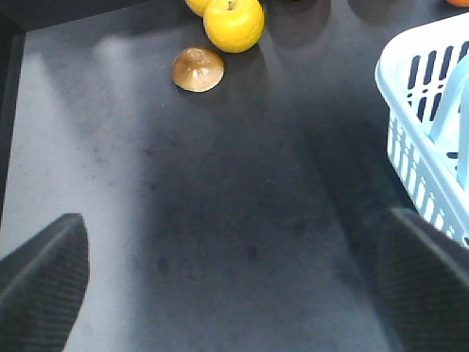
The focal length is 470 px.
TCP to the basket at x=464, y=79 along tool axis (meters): 0.187
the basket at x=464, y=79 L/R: right
